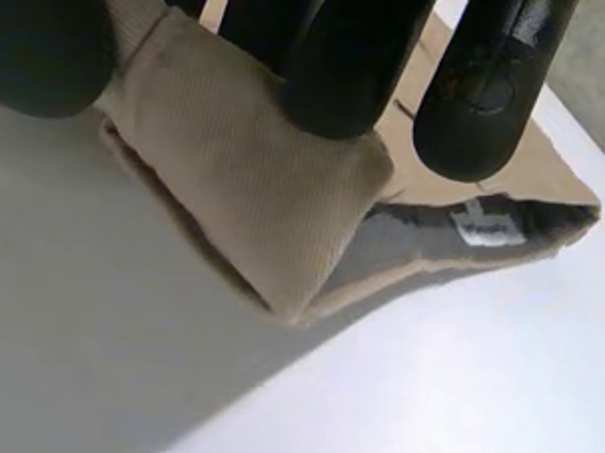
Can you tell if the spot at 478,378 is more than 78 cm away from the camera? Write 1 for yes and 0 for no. 0
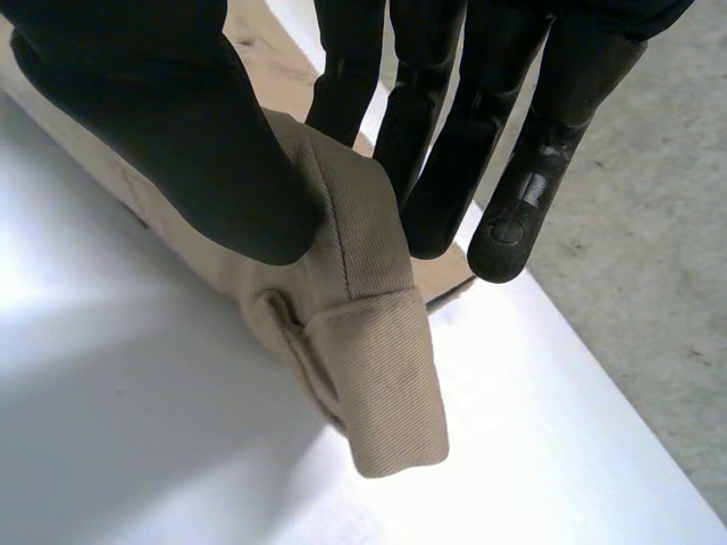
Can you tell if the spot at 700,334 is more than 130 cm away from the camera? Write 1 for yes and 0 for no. 0
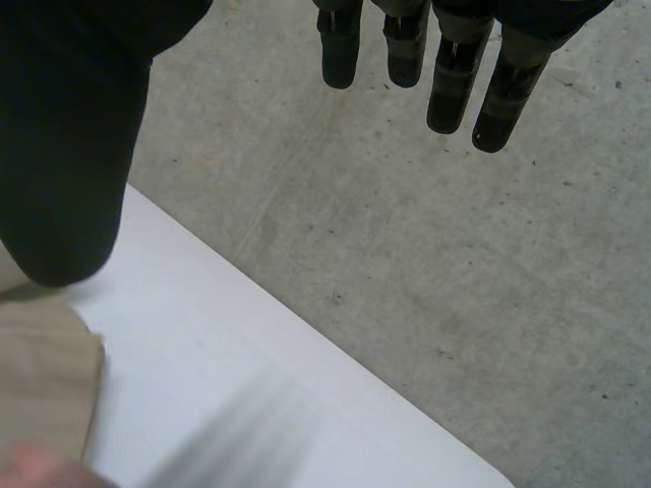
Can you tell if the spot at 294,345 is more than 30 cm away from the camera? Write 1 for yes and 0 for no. 1
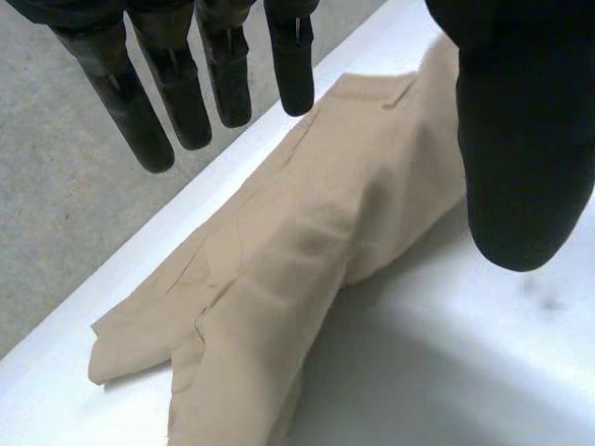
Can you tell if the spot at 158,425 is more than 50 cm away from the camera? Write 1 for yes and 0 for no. 0
